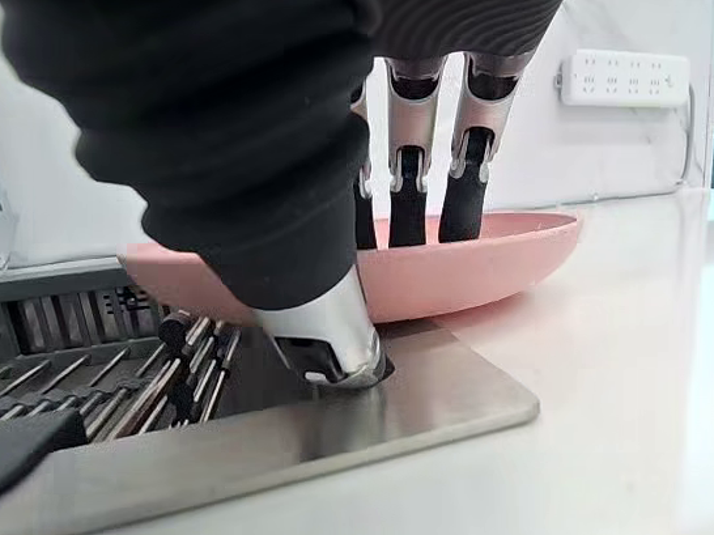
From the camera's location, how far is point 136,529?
0.062 m

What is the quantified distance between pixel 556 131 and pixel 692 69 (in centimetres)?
26.3

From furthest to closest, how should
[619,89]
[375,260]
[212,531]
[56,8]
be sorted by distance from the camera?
[619,89]
[375,260]
[212,531]
[56,8]

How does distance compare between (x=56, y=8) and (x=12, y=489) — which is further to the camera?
(x=12, y=489)

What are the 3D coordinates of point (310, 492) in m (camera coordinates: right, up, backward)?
(-0.008, -0.039, -0.066)

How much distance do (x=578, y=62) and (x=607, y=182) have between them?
19.1cm

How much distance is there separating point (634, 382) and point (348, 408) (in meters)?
0.070

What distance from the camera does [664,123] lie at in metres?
0.644

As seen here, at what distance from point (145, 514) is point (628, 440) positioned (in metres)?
0.089

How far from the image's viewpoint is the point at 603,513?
6.0 cm

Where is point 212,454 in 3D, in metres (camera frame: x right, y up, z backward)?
(-0.028, -0.036, -0.075)

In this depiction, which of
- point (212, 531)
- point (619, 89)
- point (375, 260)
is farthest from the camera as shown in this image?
point (619, 89)

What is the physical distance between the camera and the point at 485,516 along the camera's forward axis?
2.40 inches

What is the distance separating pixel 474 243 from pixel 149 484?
0.096 metres

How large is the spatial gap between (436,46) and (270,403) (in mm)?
108

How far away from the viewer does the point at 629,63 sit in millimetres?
603

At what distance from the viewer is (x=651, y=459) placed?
0.071m

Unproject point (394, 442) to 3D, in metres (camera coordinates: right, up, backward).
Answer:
(0.007, -0.034, -0.075)

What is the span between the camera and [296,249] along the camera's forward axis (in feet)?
0.198

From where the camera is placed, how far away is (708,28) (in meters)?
0.626

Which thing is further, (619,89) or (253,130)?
(619,89)

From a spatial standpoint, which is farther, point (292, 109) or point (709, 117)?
point (709, 117)

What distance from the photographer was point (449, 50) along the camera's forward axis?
7.9 cm
